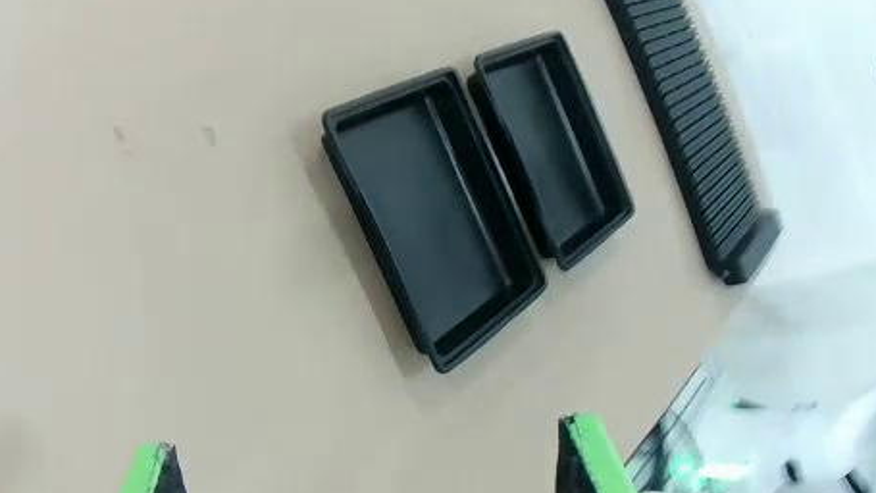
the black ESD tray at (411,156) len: 18.9 cm.
